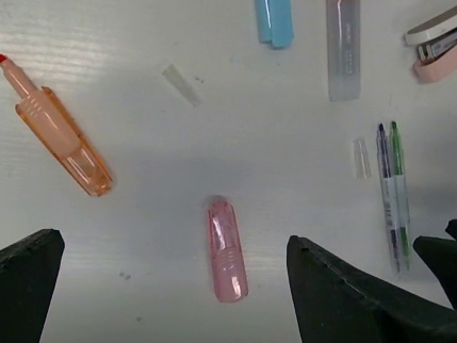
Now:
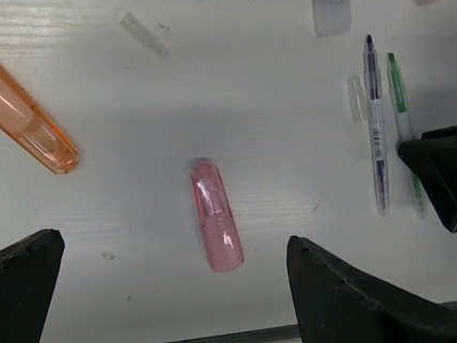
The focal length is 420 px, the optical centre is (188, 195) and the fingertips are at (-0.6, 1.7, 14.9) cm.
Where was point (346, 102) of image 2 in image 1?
[352, 160]
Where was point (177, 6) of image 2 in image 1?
[212, 64]
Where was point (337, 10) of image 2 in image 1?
[348, 80]
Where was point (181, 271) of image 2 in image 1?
[189, 298]
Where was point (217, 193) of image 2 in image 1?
[230, 229]
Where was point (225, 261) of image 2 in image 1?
[230, 292]
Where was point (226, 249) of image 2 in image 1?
[232, 281]
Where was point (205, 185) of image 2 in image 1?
[219, 221]
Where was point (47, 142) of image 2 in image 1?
[87, 167]
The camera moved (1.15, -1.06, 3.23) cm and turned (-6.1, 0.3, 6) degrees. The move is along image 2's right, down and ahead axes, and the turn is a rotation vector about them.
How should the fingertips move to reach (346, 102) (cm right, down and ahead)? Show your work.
Match in image 1: (352, 160)
Lens distortion: small
Without the rotation = (352, 160) rotated by (6.1, -0.3, -6) degrees = (345, 97)
Shift in y = 97 - 102 = -5 px, too small to triangulate
Depth ~ 30.7 cm
Right of the camera ~ 11.7 cm
Down from the camera ~ -6.9 cm
Offset = (right, down, depth) - fingertips = (11.7, -6.9, 30.7) - (-0.6, 1.7, 14.9) = (12.3, -8.6, 15.8) cm
Between the fingers? no
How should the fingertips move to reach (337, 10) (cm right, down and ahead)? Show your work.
Match in image 1: (348, 80)
Lens distortion: small
Without the rotation = (348, 80) rotated by (6.1, -0.3, -6) degrees = (336, 14)
Shift in y = 14 - 10 = 4 px, too small to triangulate
Depth ~ 27.5 cm
Right of the camera ~ 9.8 cm
Down from the camera ~ -12.3 cm
Offset = (right, down, depth) - fingertips = (9.8, -12.3, 27.5) - (-0.6, 1.7, 14.9) = (10.4, -14.0, 12.6) cm
Between the fingers? no
